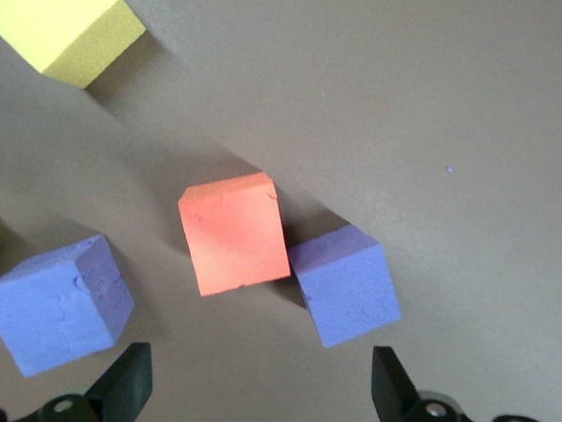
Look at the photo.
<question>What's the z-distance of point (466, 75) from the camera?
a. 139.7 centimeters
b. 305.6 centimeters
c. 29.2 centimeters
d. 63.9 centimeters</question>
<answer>c</answer>
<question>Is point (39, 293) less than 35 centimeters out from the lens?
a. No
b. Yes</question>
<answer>b</answer>
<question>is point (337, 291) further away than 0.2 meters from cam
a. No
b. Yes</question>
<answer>b</answer>
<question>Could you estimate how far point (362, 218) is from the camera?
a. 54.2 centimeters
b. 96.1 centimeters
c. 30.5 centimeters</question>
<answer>c</answer>
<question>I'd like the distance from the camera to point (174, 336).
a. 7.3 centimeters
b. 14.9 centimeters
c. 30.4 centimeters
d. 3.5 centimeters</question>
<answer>c</answer>
